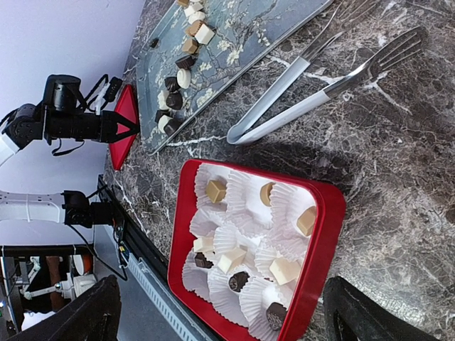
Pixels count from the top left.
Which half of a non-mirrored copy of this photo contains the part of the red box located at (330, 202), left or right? right
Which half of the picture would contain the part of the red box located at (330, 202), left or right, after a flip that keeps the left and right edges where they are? right
